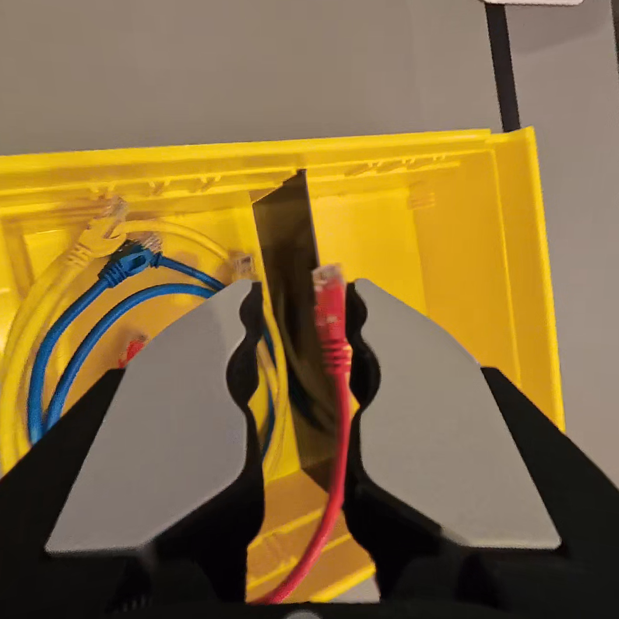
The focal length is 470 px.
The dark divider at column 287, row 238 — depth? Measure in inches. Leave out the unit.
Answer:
10.4
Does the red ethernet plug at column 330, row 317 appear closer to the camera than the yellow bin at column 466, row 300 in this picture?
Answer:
Yes
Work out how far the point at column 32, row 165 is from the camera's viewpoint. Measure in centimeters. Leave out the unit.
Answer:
16.2
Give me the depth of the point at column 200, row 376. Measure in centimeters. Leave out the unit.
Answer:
9.3
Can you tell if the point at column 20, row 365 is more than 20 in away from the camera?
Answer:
No
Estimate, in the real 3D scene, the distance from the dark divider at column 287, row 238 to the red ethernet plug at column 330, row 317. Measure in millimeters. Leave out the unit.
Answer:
68
